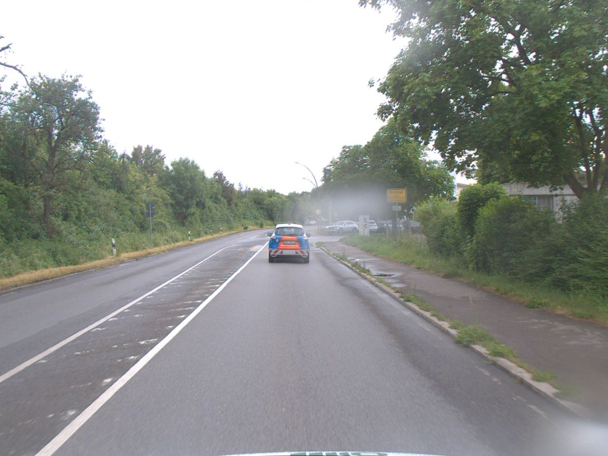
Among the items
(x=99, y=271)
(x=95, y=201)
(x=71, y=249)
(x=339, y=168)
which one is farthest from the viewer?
(x=339, y=168)

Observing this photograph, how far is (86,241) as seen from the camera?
30360 mm

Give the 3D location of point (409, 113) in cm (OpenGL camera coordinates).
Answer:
(243, 249, -1402)

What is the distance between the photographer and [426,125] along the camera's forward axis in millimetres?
14321

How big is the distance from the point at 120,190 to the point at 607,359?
46747mm

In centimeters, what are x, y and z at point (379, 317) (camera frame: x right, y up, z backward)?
(126, -144, -1035)

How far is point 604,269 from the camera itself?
38.3 ft

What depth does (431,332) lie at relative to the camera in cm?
893

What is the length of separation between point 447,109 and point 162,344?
30.5ft

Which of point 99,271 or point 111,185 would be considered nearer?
point 99,271

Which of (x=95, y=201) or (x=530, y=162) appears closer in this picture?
(x=530, y=162)

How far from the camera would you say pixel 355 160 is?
185 ft

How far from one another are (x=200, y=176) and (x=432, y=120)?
58.9 metres

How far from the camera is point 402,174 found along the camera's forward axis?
54020 mm

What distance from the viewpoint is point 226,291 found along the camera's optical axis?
47.1 feet

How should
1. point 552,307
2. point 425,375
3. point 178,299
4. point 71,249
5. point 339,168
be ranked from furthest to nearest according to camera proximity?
point 339,168, point 71,249, point 178,299, point 552,307, point 425,375

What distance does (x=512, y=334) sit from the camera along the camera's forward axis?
8563mm

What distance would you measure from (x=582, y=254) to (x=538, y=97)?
10.1 ft

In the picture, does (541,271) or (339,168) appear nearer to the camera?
(541,271)

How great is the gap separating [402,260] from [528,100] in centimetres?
1224

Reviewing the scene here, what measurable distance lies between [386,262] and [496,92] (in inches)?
382

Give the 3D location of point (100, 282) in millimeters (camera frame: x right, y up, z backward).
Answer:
(-6153, -1554, -18572)

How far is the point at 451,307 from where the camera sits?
1117 centimetres
